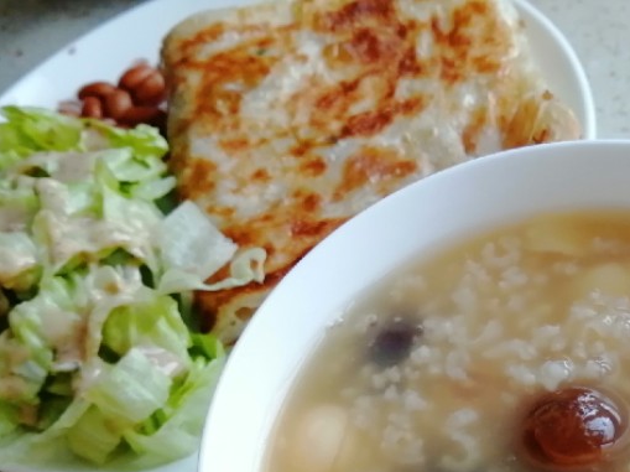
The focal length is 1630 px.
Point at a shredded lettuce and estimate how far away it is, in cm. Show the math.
Position in the image: (68, 304)
Edges: (16, 460), (124, 129)
Apparent span = sqrt((124 - 16)^2 + (460 - 129)^2) = 348 px
Physical span ≈ 10.5 cm
Depth = focal length * physical span / apparent span = 1630 * 10.5 / 348 = 49.2 cm
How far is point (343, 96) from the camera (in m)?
0.517
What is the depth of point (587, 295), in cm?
39.0
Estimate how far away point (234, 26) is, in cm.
54.2
